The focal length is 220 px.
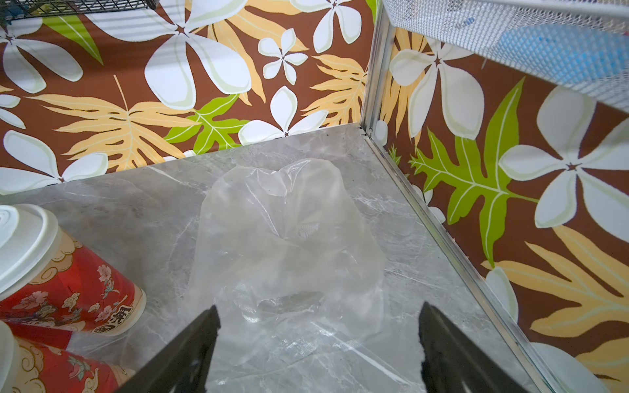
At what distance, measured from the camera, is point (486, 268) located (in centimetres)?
36.1

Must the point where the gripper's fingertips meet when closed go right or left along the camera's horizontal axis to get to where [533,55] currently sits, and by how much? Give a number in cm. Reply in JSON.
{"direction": "right", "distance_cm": 16.6}

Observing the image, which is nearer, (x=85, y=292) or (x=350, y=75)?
(x=85, y=292)

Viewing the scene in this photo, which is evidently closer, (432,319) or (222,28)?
(432,319)

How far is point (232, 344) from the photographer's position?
0.281m

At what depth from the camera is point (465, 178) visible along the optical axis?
0.358 metres

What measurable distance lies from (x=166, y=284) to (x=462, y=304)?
0.428 meters

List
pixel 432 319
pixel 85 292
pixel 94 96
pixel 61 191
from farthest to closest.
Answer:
1. pixel 61 191
2. pixel 94 96
3. pixel 85 292
4. pixel 432 319

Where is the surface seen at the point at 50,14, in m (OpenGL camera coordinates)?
(-0.377, 0.243, -0.317)

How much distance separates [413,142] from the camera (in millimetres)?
468

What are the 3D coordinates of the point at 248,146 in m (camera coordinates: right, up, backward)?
(-0.154, 0.110, -0.525)

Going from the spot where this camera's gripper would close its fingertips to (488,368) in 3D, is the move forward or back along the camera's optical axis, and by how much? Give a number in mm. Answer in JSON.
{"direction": "back", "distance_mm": 31}

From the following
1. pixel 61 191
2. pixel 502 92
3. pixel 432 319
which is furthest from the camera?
pixel 61 191

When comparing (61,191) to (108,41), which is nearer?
(108,41)

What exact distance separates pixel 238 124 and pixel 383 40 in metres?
0.354

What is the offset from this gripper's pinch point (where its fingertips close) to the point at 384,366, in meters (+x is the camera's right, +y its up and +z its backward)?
(0.085, -0.142, -0.171)

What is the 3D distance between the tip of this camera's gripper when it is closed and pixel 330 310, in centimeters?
23.2

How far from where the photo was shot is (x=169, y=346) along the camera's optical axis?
0.247 ft

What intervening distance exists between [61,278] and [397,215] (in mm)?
434

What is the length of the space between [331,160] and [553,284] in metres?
0.376

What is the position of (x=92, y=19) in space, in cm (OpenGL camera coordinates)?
(-33.4, 25.0, -33.3)

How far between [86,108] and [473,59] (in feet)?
2.133

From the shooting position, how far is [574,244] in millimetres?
236

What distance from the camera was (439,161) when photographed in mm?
406

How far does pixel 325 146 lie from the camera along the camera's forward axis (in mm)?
521

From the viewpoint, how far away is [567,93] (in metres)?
0.218

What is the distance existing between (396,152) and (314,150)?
204 millimetres
